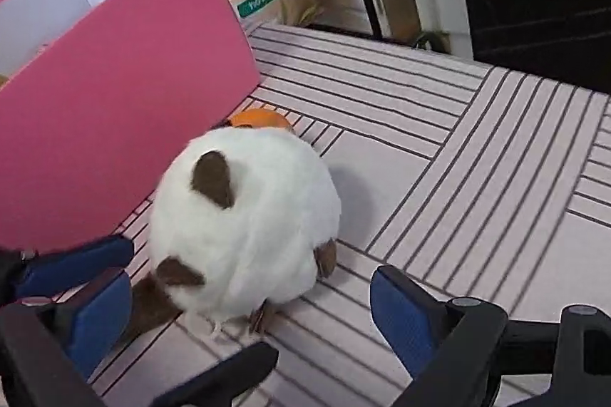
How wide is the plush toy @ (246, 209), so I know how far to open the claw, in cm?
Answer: I'd say 7.5 cm.
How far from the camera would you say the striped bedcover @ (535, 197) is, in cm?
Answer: 21.5 cm.
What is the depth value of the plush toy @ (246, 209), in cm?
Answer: 19.1 cm from the camera.
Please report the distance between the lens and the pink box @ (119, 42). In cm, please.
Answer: 26.6 cm.
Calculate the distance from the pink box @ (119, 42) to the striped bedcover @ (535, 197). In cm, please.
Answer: I get 21.7 cm.
